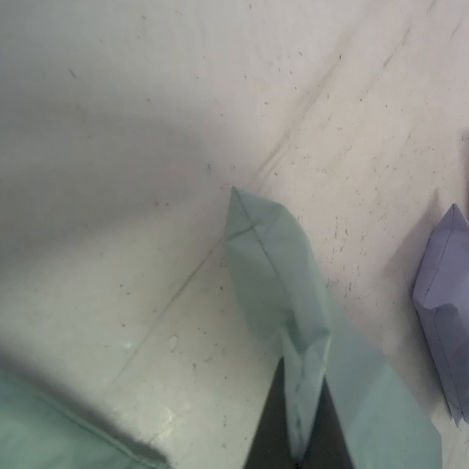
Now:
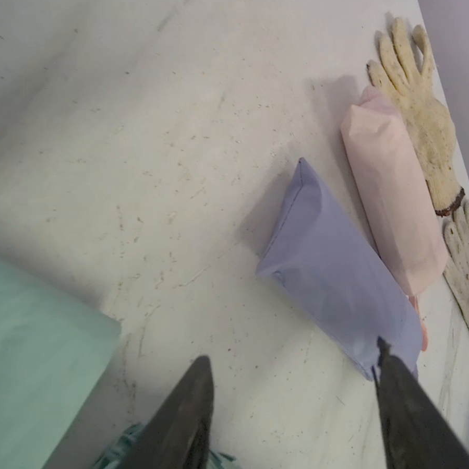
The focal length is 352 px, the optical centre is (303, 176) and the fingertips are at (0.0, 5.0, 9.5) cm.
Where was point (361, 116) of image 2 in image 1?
out of view
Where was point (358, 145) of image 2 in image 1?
out of view
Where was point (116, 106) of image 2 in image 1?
[350, 127]
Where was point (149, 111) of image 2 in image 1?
[367, 137]
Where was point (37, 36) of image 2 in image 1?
[319, 57]
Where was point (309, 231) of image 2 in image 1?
[466, 275]
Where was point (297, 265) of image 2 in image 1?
[457, 304]
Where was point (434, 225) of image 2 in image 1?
out of view
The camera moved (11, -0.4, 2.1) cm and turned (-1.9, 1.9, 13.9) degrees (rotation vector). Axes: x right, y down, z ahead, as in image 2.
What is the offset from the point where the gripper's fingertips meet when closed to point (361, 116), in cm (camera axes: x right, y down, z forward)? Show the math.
Same point in image 1: out of view, so can't triangulate
Estimated depth: about 27.5 cm
Right of the camera: about 4.5 cm
Down from the camera: about -4.4 cm
From the fingertips = (right, down, depth) - fingertips = (4.5, -4.4, 27.5) - (0.0, 5.0, 9.5) = (4.5, -9.4, 18.0) cm
Would closing now pinch that exact spot? no
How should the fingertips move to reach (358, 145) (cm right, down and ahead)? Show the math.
Same point in image 1: out of view, so can't triangulate
Estimated depth: about 28.7 cm
Right of the camera: about 4.4 cm
Down from the camera: about -2.4 cm
From the fingertips = (right, down, depth) - fingertips = (4.4, -2.4, 28.7) - (0.0, 5.0, 9.5) = (4.4, -7.4, 19.2) cm
Would closing now pinch that exact spot? no
